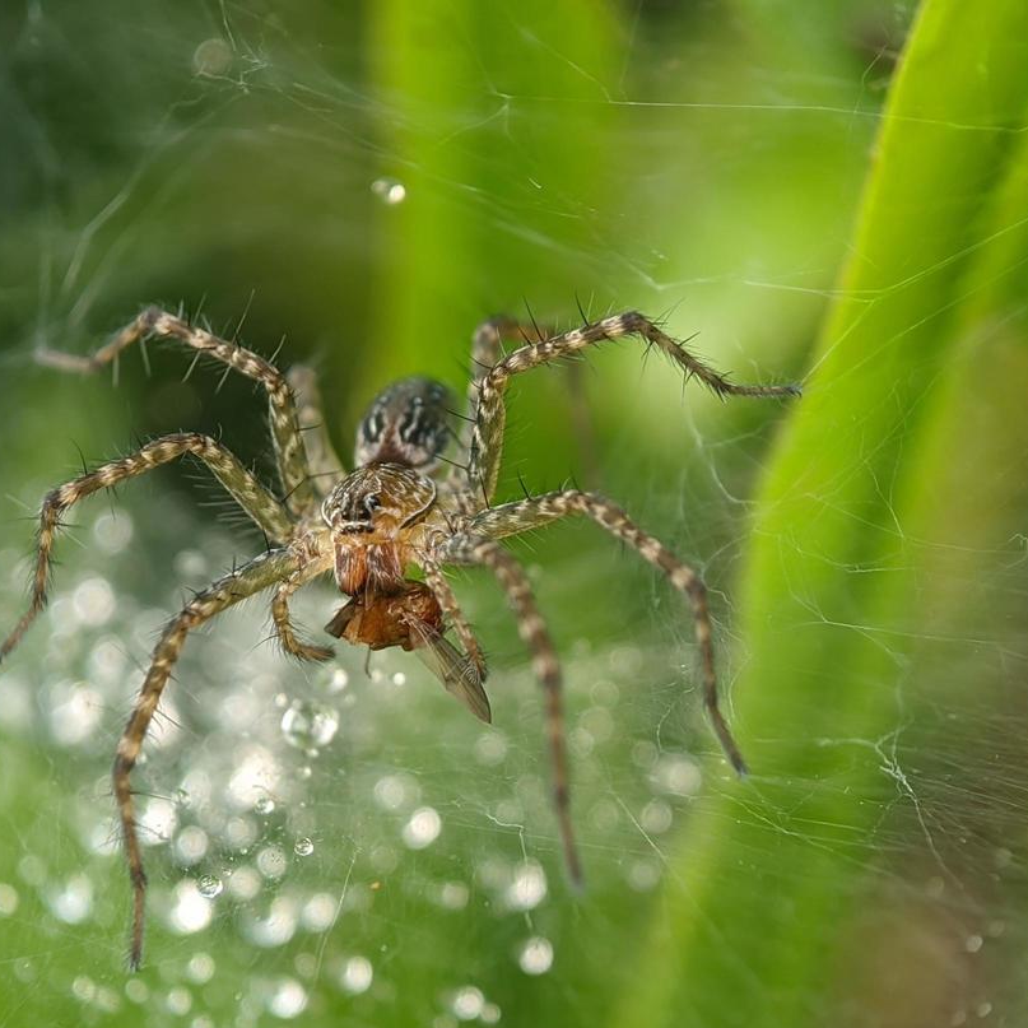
I'd like to know the distance between point (919, 161) and the brown spider at (384, 528). A rough figure will do.
0.02 meters.
Quick one: depth of the brown spider at (384, 528)? A rough figure will do.
0.04 meters.
What's the camera depth reading for point (196, 930)? A rough figure will do.
0.04 meters.
